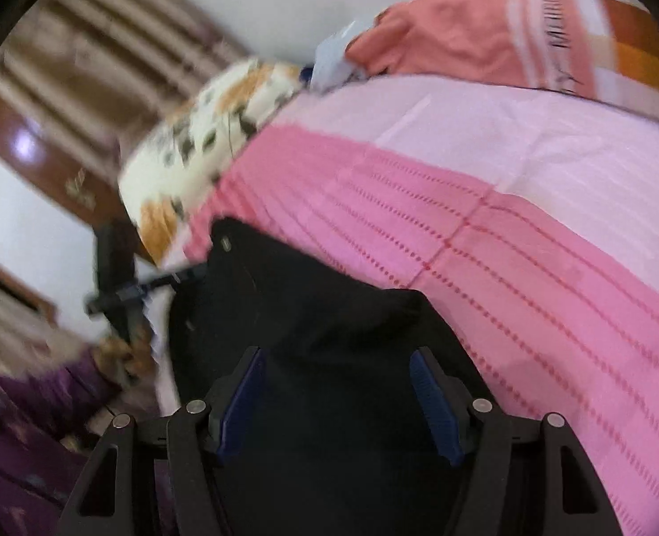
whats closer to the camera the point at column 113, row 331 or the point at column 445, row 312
the point at column 445, row 312

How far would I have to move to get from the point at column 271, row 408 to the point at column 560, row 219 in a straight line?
216 mm

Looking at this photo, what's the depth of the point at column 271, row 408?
161 mm

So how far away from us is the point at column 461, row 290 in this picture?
141 mm

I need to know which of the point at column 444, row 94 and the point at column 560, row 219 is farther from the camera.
the point at column 444, row 94

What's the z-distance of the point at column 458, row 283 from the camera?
144 mm

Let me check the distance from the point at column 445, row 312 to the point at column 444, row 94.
232 mm

